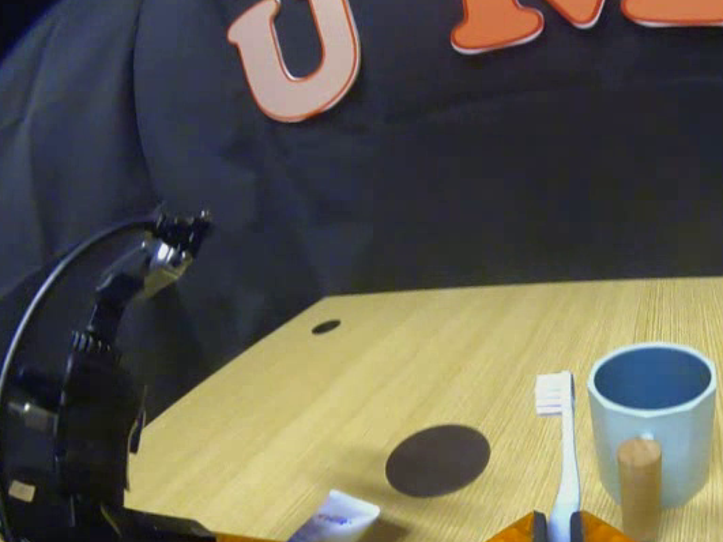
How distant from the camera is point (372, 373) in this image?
0.557 m

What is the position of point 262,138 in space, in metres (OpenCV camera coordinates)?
(-0.234, -0.309, 0.872)

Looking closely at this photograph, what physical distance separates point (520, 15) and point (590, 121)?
0.201 metres

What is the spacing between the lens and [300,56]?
722mm

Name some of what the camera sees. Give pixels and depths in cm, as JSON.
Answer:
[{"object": "toothbrush", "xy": [568, 488], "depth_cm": 12.8}, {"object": "cup", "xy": [652, 416], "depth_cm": 18.2}]

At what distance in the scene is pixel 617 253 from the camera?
56.6 centimetres

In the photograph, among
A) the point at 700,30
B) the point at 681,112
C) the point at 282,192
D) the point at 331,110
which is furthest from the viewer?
the point at 282,192

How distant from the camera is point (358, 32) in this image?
0.626 m

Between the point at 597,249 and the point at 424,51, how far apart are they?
17.30 inches

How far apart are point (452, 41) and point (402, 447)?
0.589 m

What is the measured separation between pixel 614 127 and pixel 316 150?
0.519 metres

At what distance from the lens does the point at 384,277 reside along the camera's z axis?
87.9 cm

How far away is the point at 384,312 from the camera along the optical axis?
0.769m

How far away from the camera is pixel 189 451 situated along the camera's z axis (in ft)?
1.744

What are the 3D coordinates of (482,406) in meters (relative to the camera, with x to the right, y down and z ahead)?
(0.115, 0.153, 0.404)

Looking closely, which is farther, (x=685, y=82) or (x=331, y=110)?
(x=331, y=110)

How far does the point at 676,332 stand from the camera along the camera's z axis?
0.401 metres

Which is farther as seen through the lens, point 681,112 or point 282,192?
point 282,192
